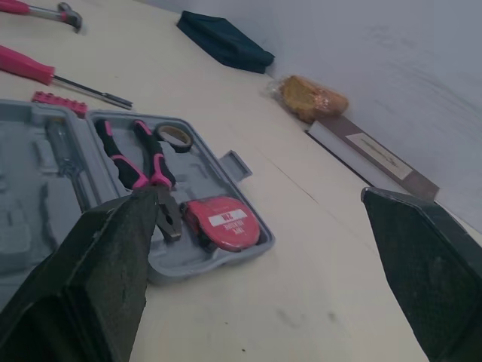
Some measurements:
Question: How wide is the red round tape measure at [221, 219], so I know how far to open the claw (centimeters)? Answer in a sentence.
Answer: The red round tape measure at [221, 219] measures 6.1cm across.

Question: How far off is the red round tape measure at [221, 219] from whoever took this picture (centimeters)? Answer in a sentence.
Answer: The camera is separated from the red round tape measure at [221, 219] by 25.1cm.

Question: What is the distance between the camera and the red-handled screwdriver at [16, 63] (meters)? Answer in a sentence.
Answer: In this image, the depth of the red-handled screwdriver at [16, 63] is roughly 0.305m.

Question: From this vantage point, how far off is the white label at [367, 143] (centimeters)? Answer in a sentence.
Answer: The white label at [367, 143] lies at roughly 61.6cm from the camera.

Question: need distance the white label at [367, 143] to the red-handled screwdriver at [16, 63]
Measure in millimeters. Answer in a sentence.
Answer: The distance from the white label at [367, 143] to the red-handled screwdriver at [16, 63] is 591mm.

